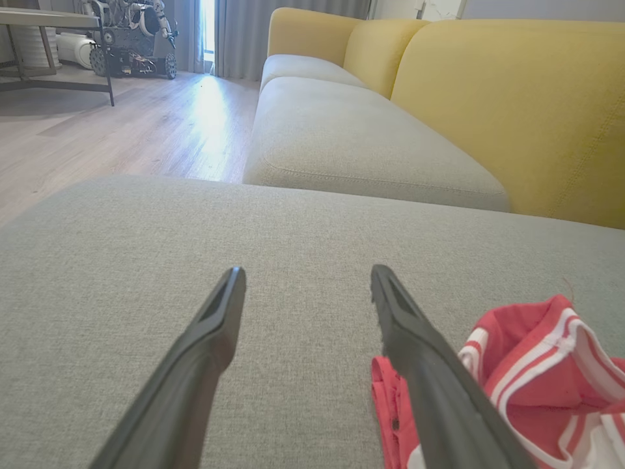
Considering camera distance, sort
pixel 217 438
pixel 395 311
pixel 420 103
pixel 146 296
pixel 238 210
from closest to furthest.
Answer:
pixel 395 311
pixel 217 438
pixel 146 296
pixel 238 210
pixel 420 103

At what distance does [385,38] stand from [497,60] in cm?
102.6

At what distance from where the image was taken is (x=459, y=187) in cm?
65.3

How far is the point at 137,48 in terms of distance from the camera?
2738mm

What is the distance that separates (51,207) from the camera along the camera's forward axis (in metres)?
0.33

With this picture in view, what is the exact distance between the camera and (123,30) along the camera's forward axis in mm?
2656

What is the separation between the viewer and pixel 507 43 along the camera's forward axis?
32.33 inches

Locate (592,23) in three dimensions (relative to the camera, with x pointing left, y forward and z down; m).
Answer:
(-0.571, 0.641, -0.431)

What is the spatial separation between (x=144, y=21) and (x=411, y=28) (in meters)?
2.41

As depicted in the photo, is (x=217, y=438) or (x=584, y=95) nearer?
(x=217, y=438)

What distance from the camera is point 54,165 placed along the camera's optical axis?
3.824 feet

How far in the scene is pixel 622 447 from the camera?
0.13 m

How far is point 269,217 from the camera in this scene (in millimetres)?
346

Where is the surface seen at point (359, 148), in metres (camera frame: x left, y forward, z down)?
(-0.096, 0.672, -0.179)

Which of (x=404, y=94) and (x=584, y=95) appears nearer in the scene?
(x=584, y=95)

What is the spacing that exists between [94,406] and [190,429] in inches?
5.86

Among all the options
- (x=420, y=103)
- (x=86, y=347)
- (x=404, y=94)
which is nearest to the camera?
(x=86, y=347)

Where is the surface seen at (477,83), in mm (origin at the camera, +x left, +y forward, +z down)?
(-461, 902, -422)

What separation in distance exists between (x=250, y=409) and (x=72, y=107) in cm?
225.4

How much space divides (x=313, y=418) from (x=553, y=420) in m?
0.12

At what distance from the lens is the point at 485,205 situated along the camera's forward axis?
670mm

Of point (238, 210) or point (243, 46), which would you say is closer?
point (238, 210)

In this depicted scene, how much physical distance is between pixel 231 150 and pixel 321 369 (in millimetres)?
1538
